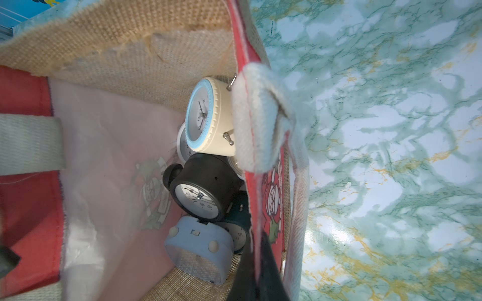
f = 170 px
- Drag the canvas bag @ (138, 49) horizontally toward the nearest side edge of the frame. Which of its sides is at the back, left or right?
Options: left | right
- right
- In normalised coordinates running from -1 at the right edge to +1 at the left edge, is the canvas bag @ (138, 49)'s horizontal coordinate positive or negative?
Options: positive | negative
- positive
